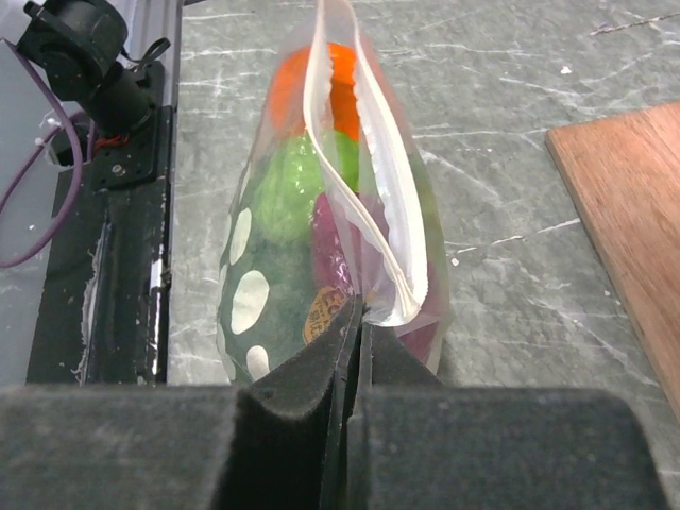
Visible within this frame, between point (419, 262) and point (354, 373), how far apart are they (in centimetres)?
5.3

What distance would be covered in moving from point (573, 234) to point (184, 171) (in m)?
0.40

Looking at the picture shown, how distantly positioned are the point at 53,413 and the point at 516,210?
407mm

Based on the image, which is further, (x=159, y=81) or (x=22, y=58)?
(x=159, y=81)

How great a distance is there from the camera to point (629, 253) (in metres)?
0.34

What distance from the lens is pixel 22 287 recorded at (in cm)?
47.1

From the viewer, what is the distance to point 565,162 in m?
0.40

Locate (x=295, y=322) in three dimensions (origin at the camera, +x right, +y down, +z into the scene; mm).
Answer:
(-17, 26, 182)

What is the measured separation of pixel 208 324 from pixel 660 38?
1.785 feet

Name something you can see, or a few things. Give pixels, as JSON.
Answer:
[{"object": "zip strips", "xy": [390, 202]}]

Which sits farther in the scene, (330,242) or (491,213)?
(491,213)

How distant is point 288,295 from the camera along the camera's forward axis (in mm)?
190

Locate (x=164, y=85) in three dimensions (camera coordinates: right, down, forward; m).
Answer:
(-0.217, -0.211, 0.591)

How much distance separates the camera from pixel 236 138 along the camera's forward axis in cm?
52.0

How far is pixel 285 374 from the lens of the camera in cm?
8.7

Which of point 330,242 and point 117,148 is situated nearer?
point 330,242

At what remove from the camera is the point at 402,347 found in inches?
3.90

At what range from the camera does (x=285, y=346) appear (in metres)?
0.18
